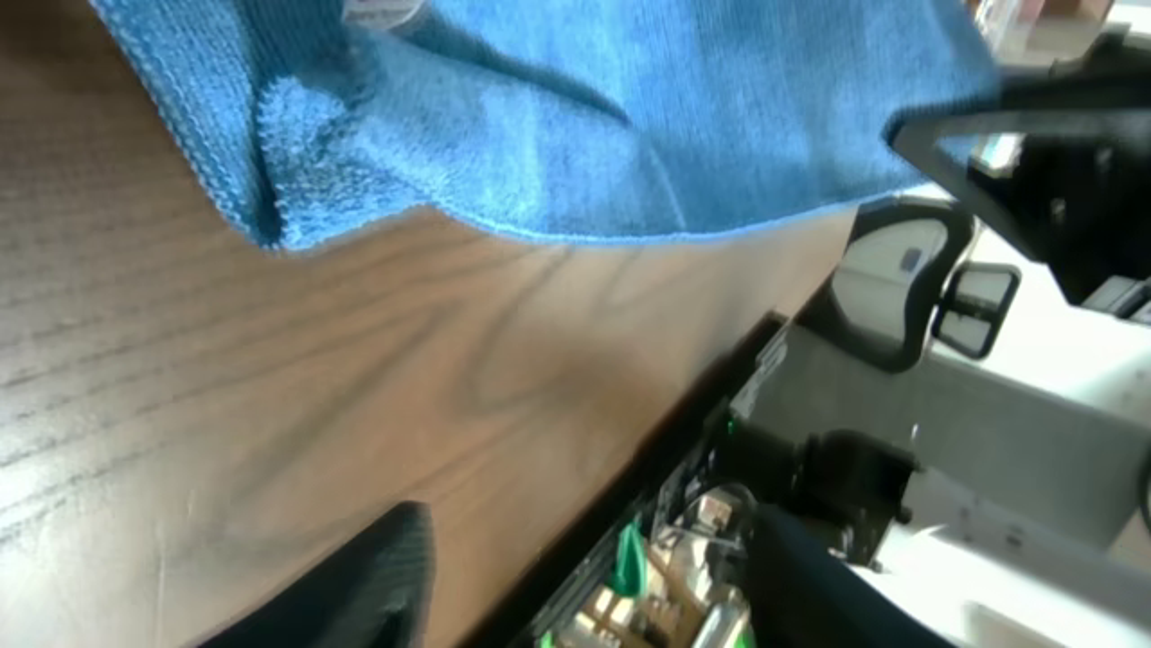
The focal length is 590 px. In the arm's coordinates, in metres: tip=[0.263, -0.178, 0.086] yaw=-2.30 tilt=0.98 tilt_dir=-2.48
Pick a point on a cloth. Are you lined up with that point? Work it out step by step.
Cloth: at (608, 119)
Going straight down, the gripper lands at: (234, 328)
Gap right in the image ≈ 0.134 m
Gap up in the image ≈ 0.024 m
Image right, in the arm's axes = (cos(yaw), sin(yaw)) = (cos(-2.30), sin(-2.30)) = (-0.666, -0.746)
Image up, in the arm's axes = (-sin(yaw), cos(yaw)) = (0.746, -0.666)
Move = gap right × image right + gap up × image up = 0.134 × (-0.666, -0.746) + 0.024 × (0.746, -0.666) = (-0.071, -0.116) m
Goal = tip + move = (0.263, -0.178) + (-0.071, -0.116) = (0.192, -0.294) m
Length of the move = √((-0.071)² + (-0.116)²) = 0.136 m
Lined up (within 0.02 m)? 0.136 ≥ 0.02, so no
